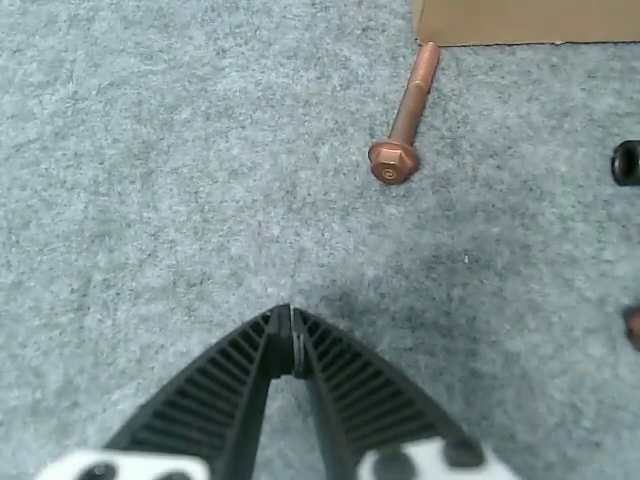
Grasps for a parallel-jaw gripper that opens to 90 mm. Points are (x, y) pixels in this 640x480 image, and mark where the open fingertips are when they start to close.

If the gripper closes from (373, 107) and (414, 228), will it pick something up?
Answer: No

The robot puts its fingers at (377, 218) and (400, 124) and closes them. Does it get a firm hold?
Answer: Yes

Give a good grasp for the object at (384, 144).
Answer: [[388, 206], [392, 136]]

